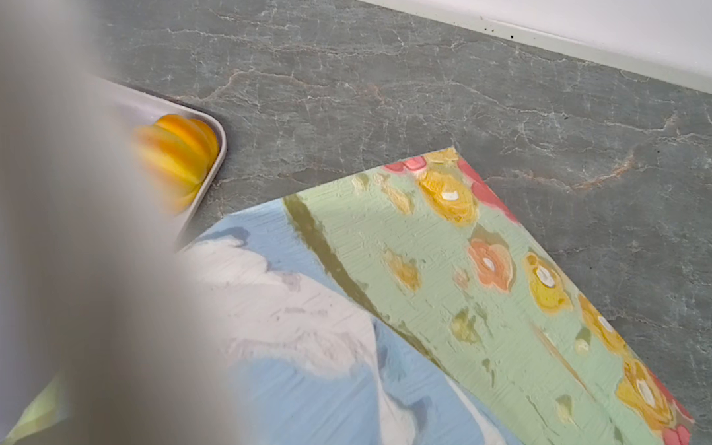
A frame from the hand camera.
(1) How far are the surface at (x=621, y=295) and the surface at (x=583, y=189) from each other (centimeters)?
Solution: It's about 9.5 centimeters.
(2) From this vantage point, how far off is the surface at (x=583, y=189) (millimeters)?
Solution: Approximately 402 millimeters.
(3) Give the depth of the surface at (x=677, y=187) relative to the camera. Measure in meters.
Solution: Approximately 0.403 meters.
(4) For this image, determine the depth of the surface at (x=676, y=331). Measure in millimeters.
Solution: The camera is 349 millimeters from the surface at (x=676, y=331).
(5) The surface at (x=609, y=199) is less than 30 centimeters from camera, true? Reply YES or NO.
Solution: NO
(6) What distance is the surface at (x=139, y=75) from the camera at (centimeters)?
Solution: Depth: 45.8 centimeters.
